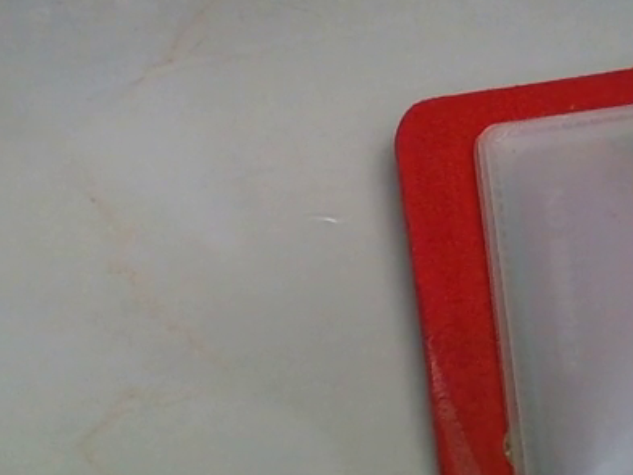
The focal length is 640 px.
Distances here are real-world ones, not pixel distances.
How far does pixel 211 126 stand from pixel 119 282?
0.029 m

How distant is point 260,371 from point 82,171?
0.043m

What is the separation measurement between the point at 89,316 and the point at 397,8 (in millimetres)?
70

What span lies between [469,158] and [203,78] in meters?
0.044

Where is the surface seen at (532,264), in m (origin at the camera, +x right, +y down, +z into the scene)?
(0.034, 0.005, 0.103)

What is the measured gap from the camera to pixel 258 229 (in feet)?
0.333

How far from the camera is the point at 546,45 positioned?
107 mm

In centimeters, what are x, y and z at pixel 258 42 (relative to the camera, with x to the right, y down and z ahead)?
(-1.0, -3.1, 10.4)

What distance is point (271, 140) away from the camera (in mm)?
103

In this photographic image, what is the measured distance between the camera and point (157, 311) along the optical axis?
9.9 cm

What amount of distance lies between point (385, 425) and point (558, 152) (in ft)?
0.167

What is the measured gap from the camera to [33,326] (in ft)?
0.320

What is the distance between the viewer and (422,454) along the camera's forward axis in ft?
0.326

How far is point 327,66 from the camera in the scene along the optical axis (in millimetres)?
105

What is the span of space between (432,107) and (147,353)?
60 mm

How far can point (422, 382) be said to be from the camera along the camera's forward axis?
10.1 cm

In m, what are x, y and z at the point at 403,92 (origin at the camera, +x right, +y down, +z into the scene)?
(0.014, -0.023, 0.105)

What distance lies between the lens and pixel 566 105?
4.13 inches
